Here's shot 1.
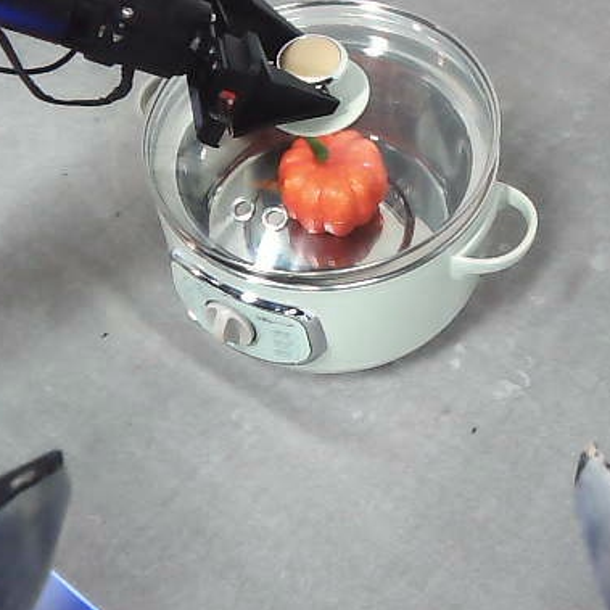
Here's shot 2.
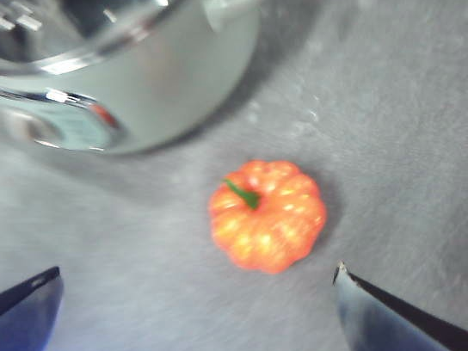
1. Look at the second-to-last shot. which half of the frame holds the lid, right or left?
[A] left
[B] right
B
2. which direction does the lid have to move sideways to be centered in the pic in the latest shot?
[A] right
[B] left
A
